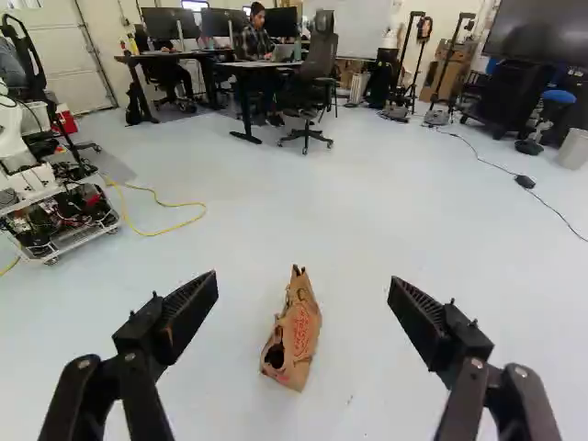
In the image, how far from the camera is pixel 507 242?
149.0cm

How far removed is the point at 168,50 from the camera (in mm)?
3044

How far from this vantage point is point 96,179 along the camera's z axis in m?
1.222

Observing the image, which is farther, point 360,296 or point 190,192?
point 190,192

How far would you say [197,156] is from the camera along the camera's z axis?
8.199 feet

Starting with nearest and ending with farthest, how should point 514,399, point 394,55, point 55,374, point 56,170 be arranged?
point 514,399 < point 55,374 < point 56,170 < point 394,55

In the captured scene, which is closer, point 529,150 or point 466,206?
point 466,206

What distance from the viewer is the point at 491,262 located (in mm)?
1345

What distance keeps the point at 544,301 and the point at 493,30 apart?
4535 mm

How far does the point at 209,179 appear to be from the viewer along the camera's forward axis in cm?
210.4

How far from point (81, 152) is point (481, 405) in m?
3.789

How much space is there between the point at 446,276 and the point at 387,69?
450.8 centimetres

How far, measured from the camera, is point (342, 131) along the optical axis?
10.784ft

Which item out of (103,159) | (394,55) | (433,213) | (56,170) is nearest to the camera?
(56,170)

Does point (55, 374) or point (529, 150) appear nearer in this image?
point (55, 374)

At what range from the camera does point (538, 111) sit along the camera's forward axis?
10.356 feet

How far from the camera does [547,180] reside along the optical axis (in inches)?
86.89

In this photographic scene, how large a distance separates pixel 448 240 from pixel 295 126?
273.4 cm

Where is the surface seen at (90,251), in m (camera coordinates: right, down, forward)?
(-1.343, 0.138, 1.368)

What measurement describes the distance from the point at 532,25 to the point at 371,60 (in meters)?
2.748

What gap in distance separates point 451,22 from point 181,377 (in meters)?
7.040

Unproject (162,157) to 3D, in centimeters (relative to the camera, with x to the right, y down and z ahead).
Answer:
(-159.1, -81.4, 247.6)

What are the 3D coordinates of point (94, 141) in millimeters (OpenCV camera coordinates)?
(-2756, -1169, 2846)
